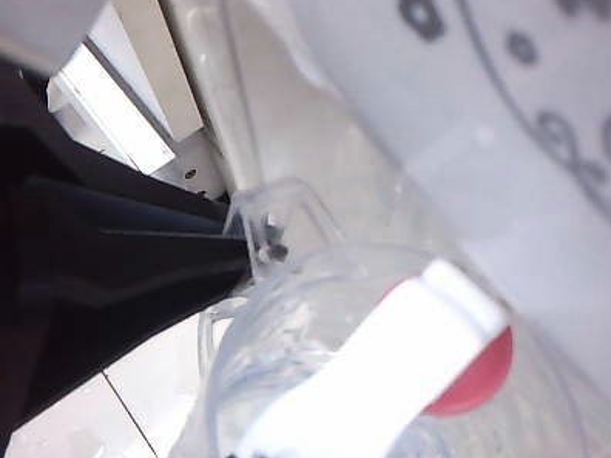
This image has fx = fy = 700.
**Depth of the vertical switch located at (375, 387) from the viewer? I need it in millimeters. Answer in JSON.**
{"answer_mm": 102}

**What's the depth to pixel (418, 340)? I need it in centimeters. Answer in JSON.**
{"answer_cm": 10.3}

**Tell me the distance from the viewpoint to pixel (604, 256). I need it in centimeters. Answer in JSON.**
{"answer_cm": 6.6}

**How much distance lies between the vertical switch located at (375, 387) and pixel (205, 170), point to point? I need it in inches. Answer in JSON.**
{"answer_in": 13.6}

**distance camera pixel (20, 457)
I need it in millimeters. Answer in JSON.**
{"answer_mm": 803}

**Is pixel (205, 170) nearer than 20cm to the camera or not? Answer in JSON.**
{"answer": false}

